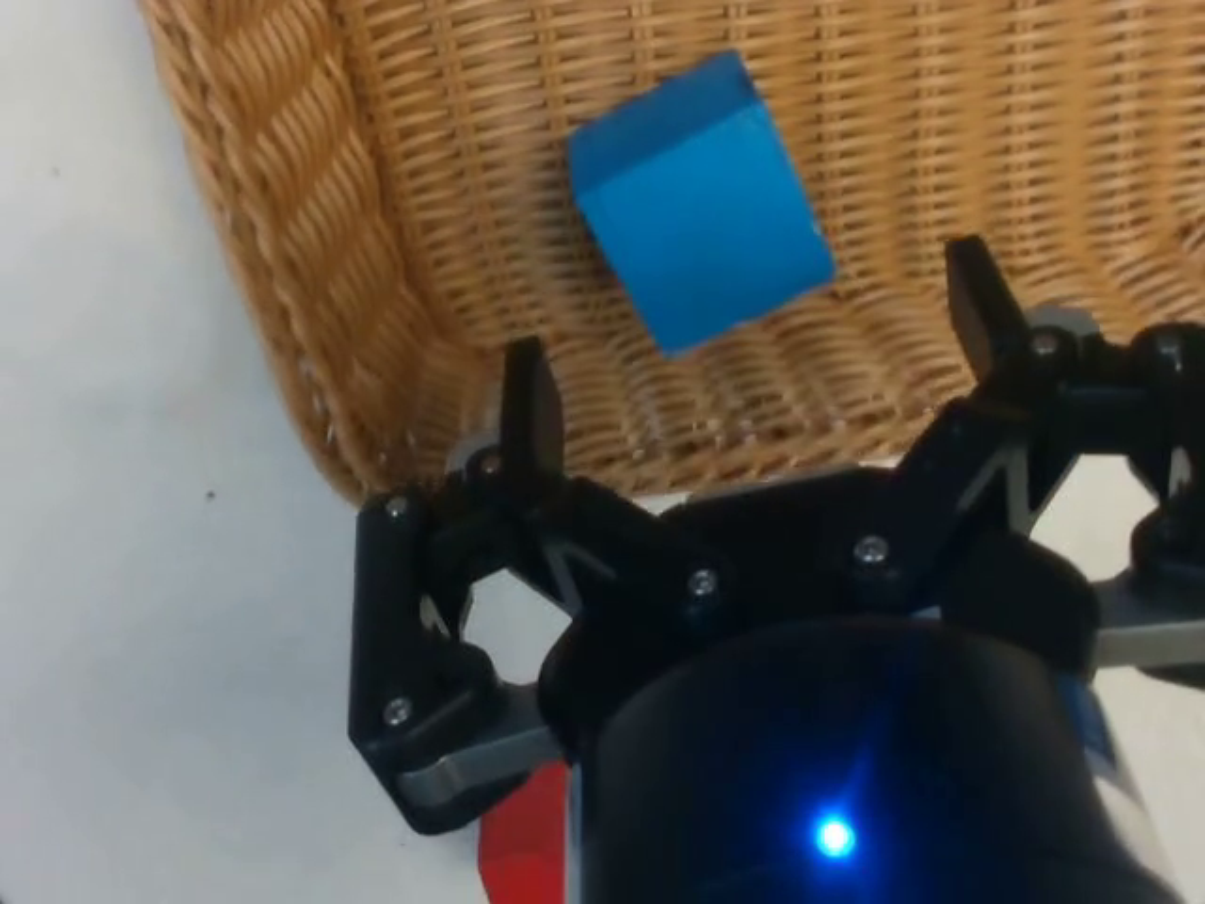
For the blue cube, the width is 1.9 in.
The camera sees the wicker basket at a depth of 10.7 in.
